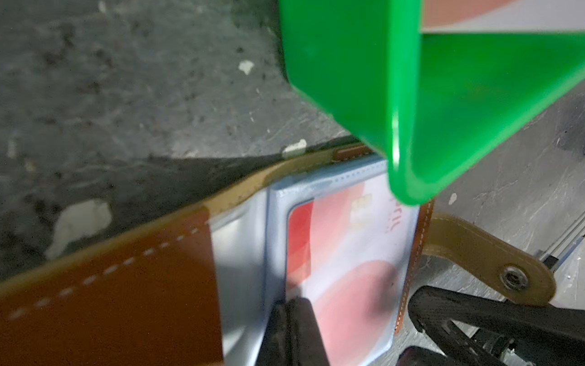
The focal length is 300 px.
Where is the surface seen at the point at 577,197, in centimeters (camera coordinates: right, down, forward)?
(35.3, 1.5, 37.9)

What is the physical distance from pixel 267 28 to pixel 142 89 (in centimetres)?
3.0

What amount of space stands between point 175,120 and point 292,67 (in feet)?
0.09

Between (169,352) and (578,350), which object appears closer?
(169,352)

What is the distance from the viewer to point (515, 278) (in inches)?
4.94

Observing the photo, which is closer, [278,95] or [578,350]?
[278,95]

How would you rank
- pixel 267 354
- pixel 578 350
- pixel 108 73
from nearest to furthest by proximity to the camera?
pixel 108 73
pixel 267 354
pixel 578 350

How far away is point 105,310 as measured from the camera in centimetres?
6.6

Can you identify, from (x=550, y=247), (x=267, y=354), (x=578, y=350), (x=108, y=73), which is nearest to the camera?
(x=108, y=73)

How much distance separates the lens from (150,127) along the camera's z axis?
0.06 meters

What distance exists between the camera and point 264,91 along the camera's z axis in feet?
0.24

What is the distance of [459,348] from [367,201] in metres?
0.08

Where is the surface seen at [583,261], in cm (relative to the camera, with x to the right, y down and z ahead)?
(51.3, 12.6, 55.2)

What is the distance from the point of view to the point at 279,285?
91 mm

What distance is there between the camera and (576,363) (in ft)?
0.40

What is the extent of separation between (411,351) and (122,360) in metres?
0.09

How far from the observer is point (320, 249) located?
95 mm

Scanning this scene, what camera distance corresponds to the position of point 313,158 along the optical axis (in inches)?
3.48

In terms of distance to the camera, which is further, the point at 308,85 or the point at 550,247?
the point at 550,247

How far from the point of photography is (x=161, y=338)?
76 mm

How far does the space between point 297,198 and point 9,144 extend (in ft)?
0.19

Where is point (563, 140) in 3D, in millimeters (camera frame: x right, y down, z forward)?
(227, -34, 251)

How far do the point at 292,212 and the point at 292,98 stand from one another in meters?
0.03
